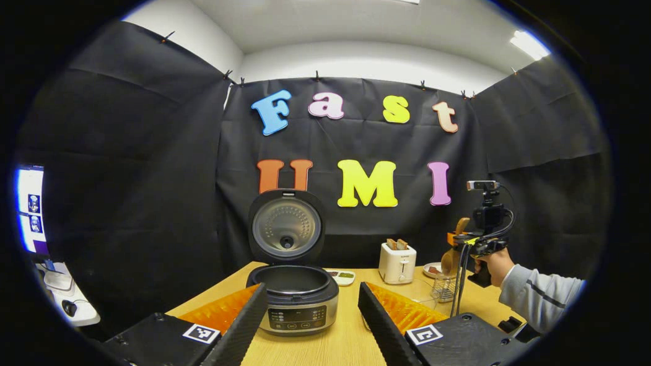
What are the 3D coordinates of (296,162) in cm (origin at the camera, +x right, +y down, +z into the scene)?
(-16.3, -13.2, 110.2)

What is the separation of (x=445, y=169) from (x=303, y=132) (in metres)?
0.917

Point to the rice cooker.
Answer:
(292, 291)

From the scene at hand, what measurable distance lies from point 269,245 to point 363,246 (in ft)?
2.128

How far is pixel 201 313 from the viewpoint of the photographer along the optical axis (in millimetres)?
75

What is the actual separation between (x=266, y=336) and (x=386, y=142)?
3.901ft

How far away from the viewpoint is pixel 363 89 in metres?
1.182

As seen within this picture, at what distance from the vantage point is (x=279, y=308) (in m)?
0.305

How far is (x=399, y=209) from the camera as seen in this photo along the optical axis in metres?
1.055

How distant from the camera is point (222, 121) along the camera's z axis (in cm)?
108.3

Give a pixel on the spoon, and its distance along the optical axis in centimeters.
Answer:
(450,257), 41.5 centimeters

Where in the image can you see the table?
[334, 353]

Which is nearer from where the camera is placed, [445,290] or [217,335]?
[217,335]

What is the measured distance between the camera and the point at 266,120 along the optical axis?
3.745 ft

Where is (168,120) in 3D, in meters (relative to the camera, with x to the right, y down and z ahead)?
(-0.764, -0.376, 0.693)

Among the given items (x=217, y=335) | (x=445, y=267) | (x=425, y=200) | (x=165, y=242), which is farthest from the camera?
(x=425, y=200)

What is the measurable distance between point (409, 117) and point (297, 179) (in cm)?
85.7

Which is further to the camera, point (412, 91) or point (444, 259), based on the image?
point (412, 91)

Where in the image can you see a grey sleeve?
[539,291]

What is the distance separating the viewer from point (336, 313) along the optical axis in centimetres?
36.8

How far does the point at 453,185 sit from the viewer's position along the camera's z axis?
1.071 meters

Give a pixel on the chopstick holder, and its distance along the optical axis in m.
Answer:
(443, 288), 0.472 m
